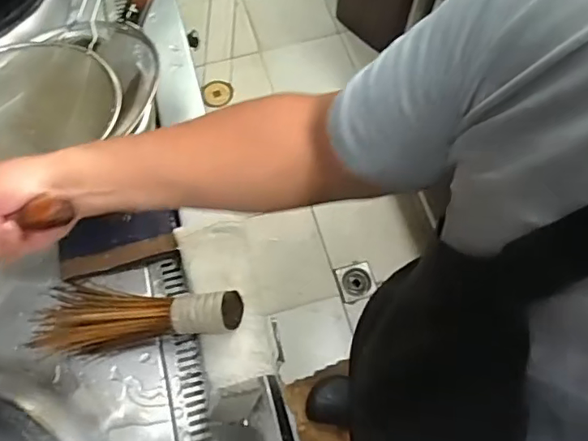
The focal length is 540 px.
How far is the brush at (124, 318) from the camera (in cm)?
74.9
